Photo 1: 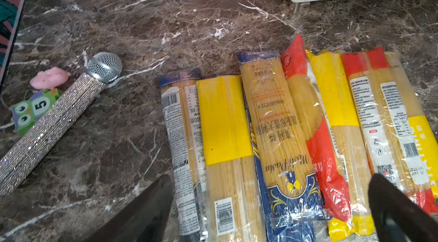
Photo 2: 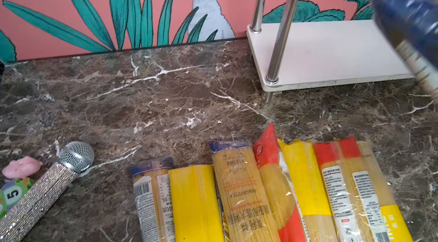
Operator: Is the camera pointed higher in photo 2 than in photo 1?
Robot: Yes.
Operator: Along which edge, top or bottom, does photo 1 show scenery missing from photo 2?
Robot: Bottom.
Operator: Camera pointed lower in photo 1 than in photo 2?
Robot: Yes.
